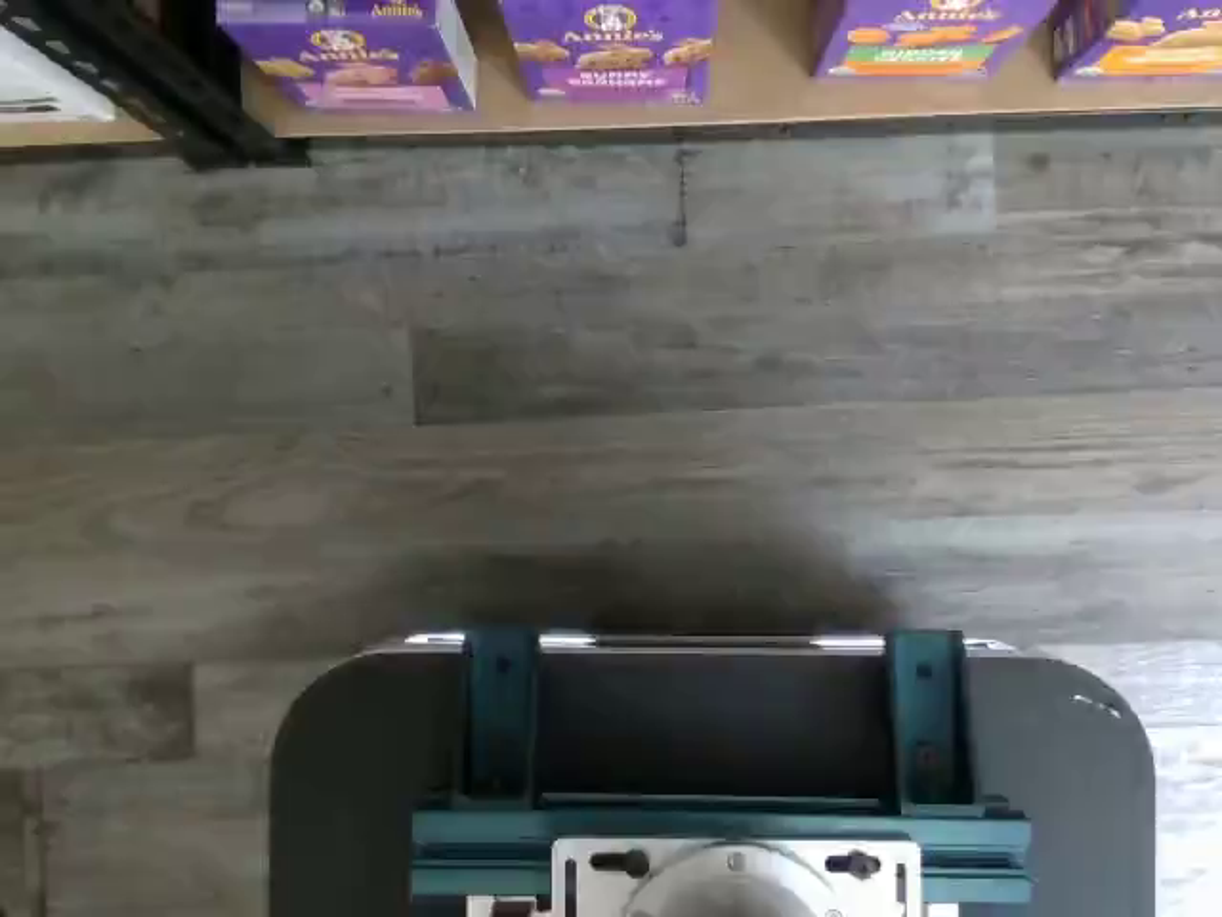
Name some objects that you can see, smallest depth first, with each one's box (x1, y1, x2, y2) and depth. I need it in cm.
1. purple snack box: [218, 0, 477, 113], 78.0 cm
2. purple snack box: [500, 0, 716, 103], 80.5 cm
3. white paper stack: [0, 29, 115, 124], 83.3 cm

